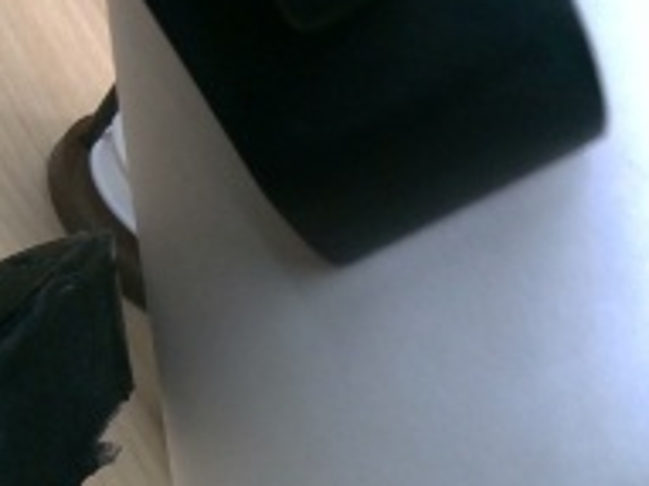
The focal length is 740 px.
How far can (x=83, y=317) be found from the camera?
87 mm

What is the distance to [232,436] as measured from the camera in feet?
0.210

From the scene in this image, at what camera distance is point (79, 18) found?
1.262 feet

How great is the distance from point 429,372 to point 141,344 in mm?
221

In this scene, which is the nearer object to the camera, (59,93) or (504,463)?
(504,463)

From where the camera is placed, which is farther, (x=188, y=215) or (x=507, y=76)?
(x=188, y=215)

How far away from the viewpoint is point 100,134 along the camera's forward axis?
0.285m

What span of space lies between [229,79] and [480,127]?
0.014 m

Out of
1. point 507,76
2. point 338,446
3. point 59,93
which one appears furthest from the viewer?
point 59,93

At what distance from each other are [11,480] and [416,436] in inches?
1.62

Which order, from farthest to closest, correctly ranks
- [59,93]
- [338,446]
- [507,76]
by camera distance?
[59,93]
[338,446]
[507,76]

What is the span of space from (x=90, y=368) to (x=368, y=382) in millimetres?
44

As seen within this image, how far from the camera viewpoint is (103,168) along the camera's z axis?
277mm

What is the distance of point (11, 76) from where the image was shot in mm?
313

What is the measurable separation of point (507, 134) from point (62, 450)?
0.064m

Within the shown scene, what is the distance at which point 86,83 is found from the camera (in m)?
0.349

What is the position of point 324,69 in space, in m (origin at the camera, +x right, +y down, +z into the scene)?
(0.000, -0.009, 0.038)

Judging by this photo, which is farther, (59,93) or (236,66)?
(59,93)

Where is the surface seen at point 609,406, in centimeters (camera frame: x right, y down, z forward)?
(2.2, 1.3, 5.6)

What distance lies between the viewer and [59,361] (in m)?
0.082

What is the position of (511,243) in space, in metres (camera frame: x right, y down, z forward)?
(0.014, 0.000, 0.053)

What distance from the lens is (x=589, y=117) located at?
4.0 centimetres

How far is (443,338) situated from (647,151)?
2.3 cm
